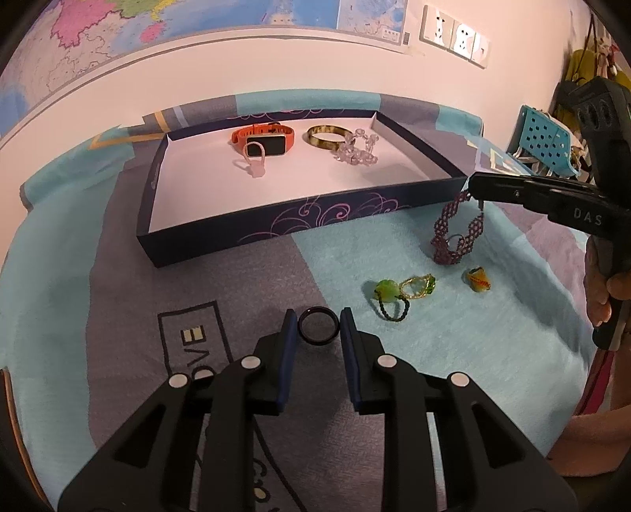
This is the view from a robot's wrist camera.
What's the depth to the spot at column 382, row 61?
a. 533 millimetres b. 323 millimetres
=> b. 323 millimetres
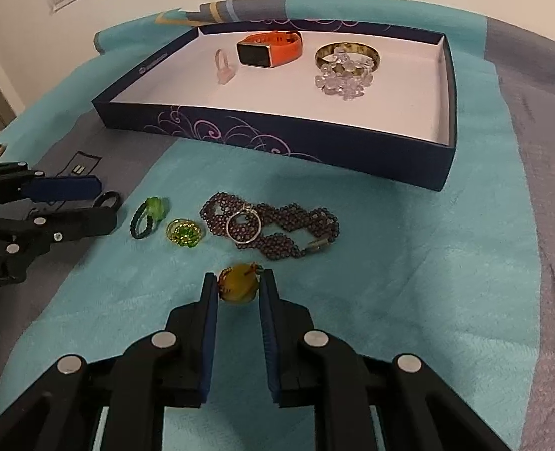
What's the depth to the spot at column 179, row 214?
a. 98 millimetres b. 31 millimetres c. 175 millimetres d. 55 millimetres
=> c. 175 millimetres
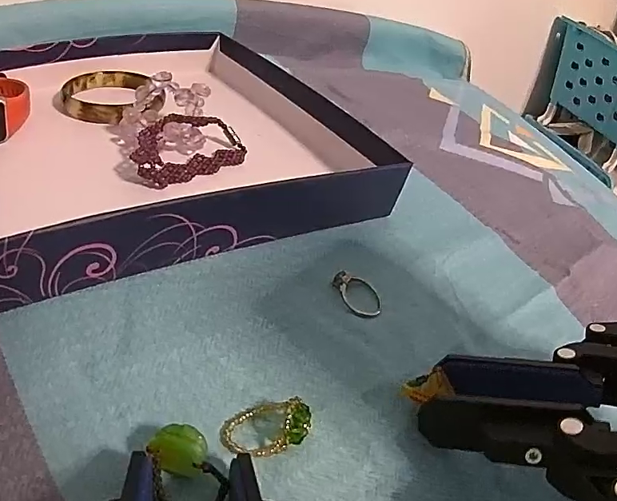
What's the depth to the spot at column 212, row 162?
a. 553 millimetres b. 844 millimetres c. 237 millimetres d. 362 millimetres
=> c. 237 millimetres
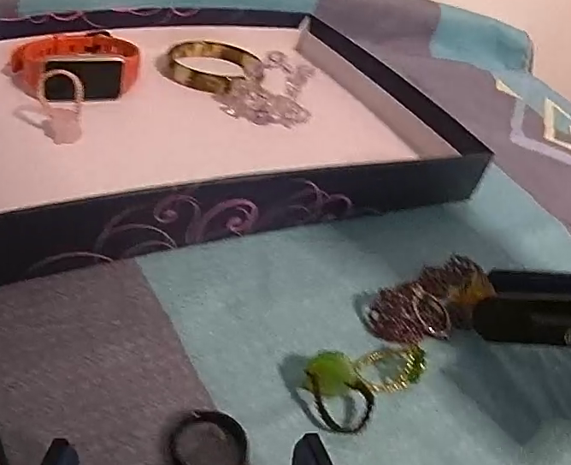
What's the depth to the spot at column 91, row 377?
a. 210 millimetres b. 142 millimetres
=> b. 142 millimetres
